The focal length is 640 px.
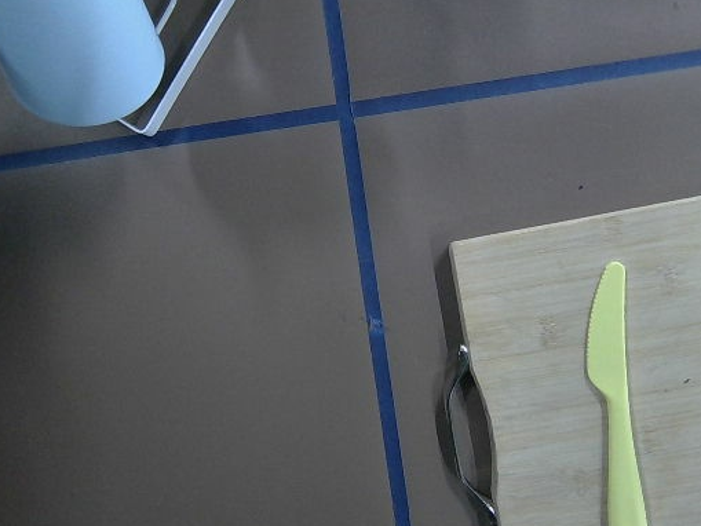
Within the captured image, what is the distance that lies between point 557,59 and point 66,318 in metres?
0.345

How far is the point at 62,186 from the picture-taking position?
413mm

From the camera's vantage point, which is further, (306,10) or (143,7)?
(306,10)

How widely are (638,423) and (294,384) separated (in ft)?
0.697

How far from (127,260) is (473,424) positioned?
24.0 centimetres

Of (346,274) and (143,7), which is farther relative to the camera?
(346,274)

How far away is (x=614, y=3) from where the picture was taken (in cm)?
38.2

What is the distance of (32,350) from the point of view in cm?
41.7

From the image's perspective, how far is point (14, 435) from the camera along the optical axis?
418 mm

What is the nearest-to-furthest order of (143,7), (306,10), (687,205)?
1. (143,7)
2. (687,205)
3. (306,10)

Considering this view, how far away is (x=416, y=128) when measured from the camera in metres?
0.394

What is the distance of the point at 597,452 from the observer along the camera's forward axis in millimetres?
380

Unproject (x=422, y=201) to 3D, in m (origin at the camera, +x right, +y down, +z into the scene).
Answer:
(0.044, -0.038, 0.394)

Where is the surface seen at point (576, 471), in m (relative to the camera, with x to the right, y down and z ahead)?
(0.138, 0.127, 0.382)

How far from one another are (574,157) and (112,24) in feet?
0.861

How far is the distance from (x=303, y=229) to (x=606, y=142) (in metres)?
0.192

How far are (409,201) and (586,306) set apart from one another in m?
0.124

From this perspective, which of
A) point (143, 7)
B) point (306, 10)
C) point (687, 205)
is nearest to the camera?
point (143, 7)

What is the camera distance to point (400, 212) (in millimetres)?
396

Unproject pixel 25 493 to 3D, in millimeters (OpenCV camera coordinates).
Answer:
(-209, 149, 418)

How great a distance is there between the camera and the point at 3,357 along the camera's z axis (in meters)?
0.418

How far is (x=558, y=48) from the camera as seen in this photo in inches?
15.17

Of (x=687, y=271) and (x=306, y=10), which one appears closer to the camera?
(x=687, y=271)
